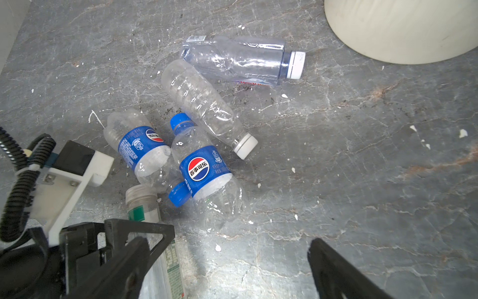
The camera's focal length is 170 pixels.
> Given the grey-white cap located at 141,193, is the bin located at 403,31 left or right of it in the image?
right
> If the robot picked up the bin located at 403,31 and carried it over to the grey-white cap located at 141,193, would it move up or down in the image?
down
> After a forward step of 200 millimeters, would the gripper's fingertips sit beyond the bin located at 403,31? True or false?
true
